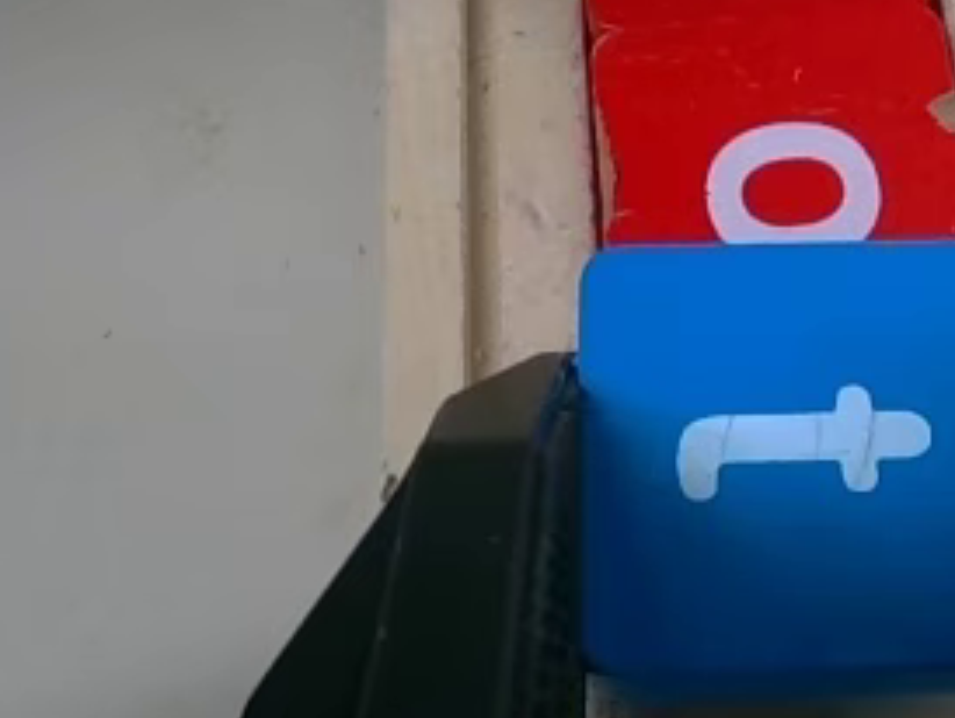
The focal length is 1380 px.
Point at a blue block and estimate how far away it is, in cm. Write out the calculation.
Position in the image: (768, 559)
Opposite edges: (809, 246), (817, 695)
Apparent span = √((817 - 809)² + (695 - 246)²) = 449 px
True span ≈ 3.0 cm
Depth = focal length × true span / apparent span = 1380 × 3.0 / 449 = 9.2 cm
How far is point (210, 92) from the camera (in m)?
0.132
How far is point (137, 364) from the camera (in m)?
0.120
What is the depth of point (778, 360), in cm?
9.3
